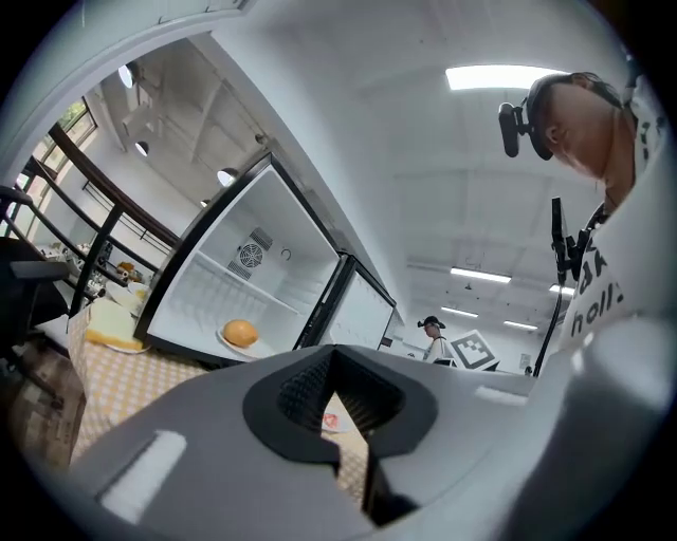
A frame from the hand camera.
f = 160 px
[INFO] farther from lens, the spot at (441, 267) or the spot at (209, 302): the spot at (441, 267)
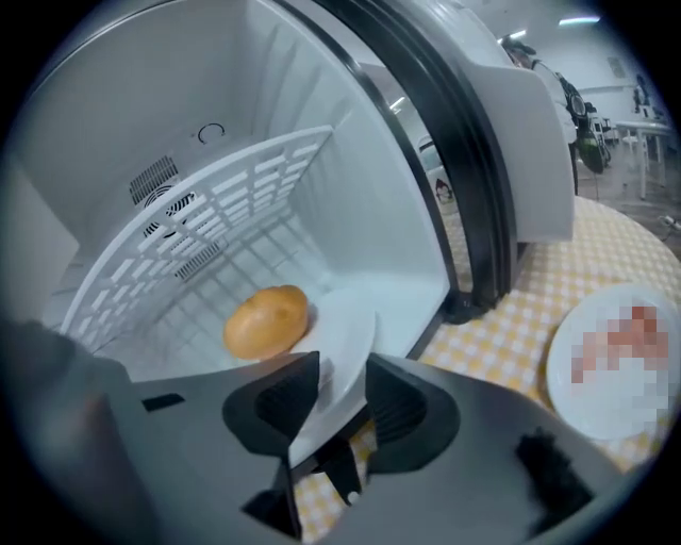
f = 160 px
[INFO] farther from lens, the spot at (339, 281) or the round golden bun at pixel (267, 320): the spot at (339, 281)
